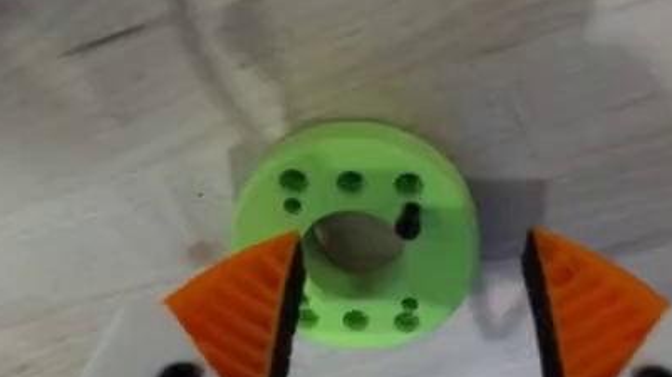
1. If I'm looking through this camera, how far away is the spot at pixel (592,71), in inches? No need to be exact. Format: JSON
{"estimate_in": 8}
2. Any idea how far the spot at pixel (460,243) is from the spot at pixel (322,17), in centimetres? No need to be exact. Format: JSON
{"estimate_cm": 9}
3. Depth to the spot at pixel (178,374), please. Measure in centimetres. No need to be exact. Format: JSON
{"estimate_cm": 14}
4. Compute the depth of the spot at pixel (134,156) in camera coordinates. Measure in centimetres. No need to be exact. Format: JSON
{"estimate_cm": 23}
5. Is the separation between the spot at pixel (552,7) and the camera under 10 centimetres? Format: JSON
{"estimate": false}
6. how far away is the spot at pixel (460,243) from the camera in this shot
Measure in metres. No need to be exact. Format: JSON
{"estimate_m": 0.21}
